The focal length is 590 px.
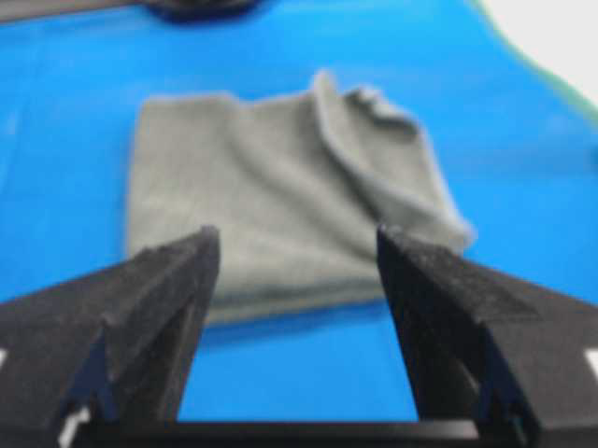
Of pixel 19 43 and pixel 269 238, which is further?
pixel 19 43

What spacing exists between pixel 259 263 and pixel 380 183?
0.106 meters

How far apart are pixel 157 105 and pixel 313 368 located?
291mm

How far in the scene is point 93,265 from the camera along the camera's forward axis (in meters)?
0.420

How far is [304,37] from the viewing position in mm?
665

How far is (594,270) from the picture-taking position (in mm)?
394

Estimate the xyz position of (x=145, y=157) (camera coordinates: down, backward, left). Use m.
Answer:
(-0.052, -0.494, 0.119)

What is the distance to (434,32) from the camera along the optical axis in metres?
0.662

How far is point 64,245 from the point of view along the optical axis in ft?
1.430

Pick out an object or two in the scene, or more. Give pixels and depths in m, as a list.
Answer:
- towel (280, 187): 0.463 m

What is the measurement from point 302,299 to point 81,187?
219mm

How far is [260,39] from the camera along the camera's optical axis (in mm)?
669

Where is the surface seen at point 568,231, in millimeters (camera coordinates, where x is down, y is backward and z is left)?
(8, -422, -199)

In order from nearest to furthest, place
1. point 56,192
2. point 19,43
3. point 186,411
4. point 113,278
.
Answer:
point 113,278, point 186,411, point 56,192, point 19,43

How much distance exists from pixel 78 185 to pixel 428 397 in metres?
0.420

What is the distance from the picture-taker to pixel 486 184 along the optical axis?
46.4 centimetres

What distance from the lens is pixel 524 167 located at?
47.6cm

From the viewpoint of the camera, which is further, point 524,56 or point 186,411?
point 524,56
